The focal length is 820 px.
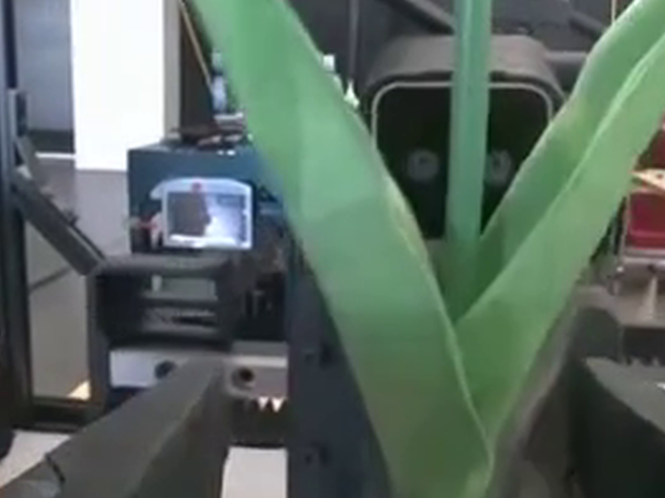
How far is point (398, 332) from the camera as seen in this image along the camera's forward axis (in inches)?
4.20

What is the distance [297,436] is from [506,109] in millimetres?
91

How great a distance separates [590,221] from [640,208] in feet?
13.507

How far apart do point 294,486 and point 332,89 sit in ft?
0.402

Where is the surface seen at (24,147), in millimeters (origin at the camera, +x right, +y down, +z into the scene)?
(-234, -77, 616)

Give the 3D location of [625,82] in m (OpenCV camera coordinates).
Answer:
(0.039, -0.022, 0.108)

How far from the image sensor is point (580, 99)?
0.365 ft

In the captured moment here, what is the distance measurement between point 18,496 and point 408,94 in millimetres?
146

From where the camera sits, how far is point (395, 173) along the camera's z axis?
0.669 feet

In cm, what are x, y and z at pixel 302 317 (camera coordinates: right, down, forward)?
(-0.7, 1.5, 18.6)

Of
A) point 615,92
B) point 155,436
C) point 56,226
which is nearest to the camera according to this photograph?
point 155,436

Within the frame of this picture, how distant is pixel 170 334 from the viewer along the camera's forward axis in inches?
8.39

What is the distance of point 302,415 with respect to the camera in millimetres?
187

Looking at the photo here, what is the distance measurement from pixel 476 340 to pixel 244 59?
4.9 centimetres

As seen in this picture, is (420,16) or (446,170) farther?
(420,16)

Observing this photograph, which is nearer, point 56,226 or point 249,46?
point 249,46

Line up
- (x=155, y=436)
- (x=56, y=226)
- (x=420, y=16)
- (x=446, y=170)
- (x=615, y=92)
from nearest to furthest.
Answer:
(x=155, y=436) < (x=615, y=92) < (x=446, y=170) < (x=420, y=16) < (x=56, y=226)

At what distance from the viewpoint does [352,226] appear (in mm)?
101

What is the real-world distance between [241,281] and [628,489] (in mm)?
137

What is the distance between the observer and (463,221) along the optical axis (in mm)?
114

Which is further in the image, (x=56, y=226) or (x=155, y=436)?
(x=56, y=226)

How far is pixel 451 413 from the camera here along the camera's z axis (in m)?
0.111

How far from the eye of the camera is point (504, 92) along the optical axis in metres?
0.192
